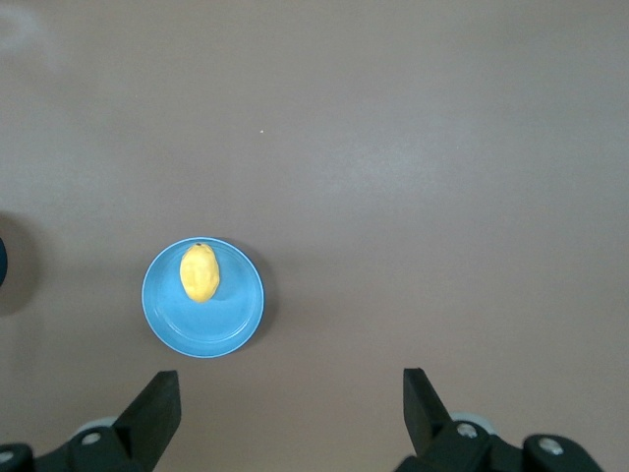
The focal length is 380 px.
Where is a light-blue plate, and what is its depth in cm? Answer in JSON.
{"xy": [210, 328], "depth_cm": 62.8}
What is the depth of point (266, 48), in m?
0.593
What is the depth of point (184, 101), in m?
0.602
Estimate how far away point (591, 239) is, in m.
0.612
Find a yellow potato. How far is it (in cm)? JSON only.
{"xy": [200, 274], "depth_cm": 56.5}
